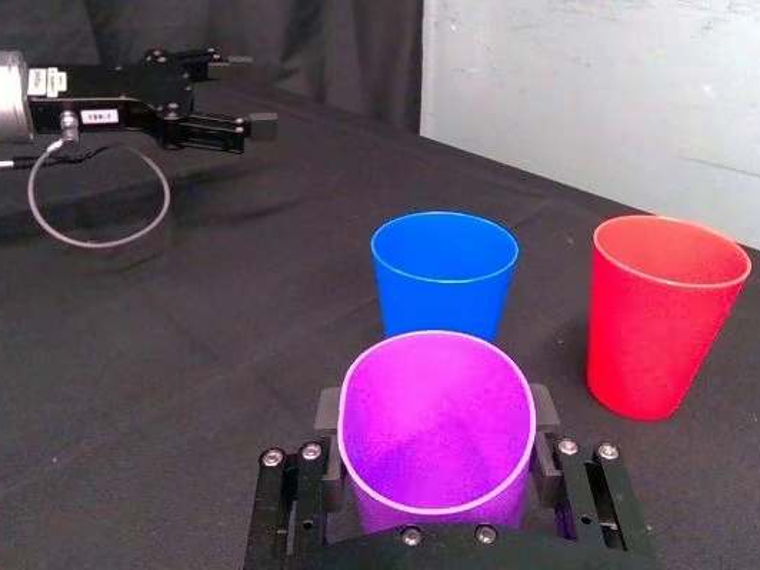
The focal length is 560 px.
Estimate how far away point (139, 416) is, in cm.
26.3
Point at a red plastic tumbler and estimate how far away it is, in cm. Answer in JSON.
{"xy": [655, 363], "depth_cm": 24.1}
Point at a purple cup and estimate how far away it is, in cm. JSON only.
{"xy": [436, 405], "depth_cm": 18.8}
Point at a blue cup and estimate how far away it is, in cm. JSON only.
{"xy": [442, 263], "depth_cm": 28.4}
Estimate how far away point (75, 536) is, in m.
0.21
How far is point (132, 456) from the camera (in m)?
0.24
